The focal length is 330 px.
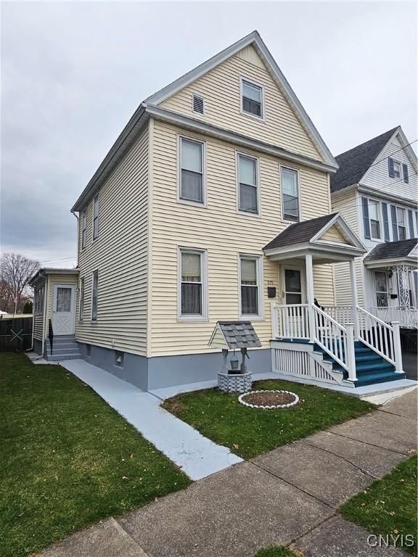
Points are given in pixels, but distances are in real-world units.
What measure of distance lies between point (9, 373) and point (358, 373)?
1009cm

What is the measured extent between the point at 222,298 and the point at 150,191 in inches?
129

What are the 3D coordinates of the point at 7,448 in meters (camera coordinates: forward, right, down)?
(4.49, -2.74, 2.31)

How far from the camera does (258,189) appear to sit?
9.91 meters

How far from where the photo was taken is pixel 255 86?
1053cm

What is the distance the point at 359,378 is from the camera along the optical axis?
7.43 meters

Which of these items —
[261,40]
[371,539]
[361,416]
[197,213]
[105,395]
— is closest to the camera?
[371,539]

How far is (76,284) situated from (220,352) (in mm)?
8602

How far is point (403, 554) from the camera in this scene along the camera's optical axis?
2471 millimetres

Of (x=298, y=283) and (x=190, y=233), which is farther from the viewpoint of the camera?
(x=298, y=283)

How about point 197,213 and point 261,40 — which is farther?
point 261,40

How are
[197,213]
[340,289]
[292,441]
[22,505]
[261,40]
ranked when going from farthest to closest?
[340,289]
[261,40]
[197,213]
[292,441]
[22,505]

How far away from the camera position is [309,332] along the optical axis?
28.0 ft

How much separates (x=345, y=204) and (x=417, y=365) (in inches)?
303

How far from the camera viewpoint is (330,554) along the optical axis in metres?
2.48

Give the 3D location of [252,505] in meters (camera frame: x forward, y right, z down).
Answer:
(3.12, 0.41, 2.15)

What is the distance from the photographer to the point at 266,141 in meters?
10.3

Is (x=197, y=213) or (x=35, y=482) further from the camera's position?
(x=197, y=213)

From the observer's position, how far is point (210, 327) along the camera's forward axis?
8422 mm

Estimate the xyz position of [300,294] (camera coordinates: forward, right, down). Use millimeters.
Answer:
(10453, 2883, 494)

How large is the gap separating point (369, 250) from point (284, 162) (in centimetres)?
701

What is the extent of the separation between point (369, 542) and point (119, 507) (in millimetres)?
2167

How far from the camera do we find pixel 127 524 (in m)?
2.88
